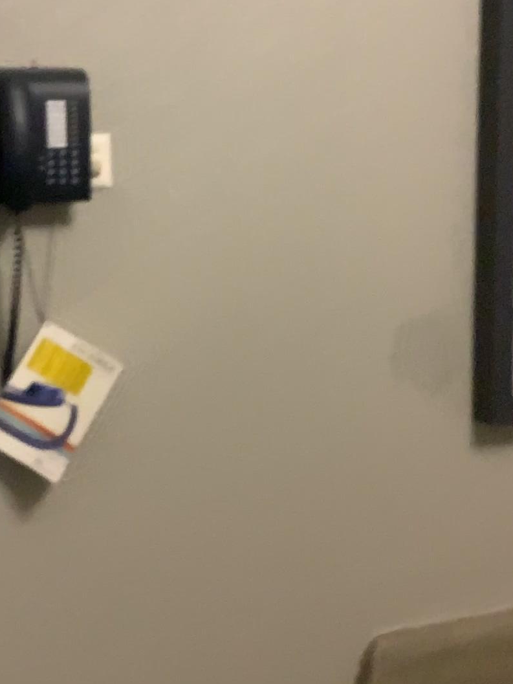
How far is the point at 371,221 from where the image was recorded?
189 cm

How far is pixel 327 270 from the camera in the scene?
1874 millimetres

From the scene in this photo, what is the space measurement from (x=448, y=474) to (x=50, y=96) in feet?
3.43

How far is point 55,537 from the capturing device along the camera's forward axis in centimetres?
176

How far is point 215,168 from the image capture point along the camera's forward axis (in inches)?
69.2

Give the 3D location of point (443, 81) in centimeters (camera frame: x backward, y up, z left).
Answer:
(-188, 47, -34)

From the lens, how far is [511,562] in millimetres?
2148

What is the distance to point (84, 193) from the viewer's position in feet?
5.45

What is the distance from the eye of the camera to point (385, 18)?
1832mm

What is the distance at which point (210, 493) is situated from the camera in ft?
6.09

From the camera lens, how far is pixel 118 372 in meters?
1.75

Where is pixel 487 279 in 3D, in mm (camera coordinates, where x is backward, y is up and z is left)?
(-1940, 115, -421)

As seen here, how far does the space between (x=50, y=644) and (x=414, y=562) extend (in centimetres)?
70

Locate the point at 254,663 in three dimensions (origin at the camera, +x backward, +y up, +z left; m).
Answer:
(-1.95, -0.57, 0.01)

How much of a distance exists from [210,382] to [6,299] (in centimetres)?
39
